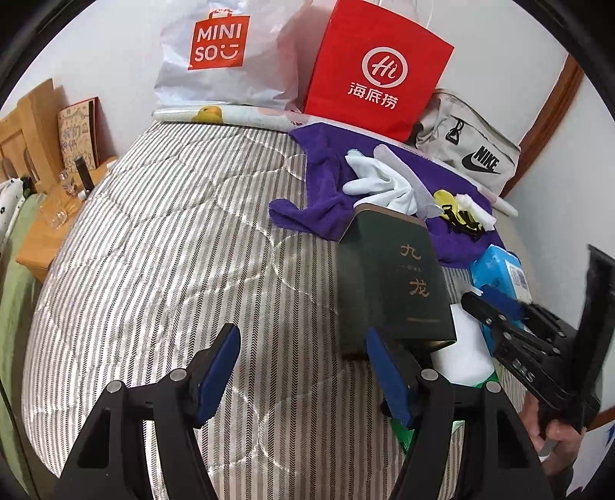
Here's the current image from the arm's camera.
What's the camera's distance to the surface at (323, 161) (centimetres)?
Depth: 25.3 cm.

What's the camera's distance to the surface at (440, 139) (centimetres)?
Depth: 38.9 cm.

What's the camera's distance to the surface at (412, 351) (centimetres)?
Depth: 16.2 cm.

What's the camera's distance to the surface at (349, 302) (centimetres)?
Depth: 18.3 cm.

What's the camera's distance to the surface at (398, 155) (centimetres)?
Depth: 35.1 cm.

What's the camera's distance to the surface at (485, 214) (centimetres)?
Depth: 29.6 cm.

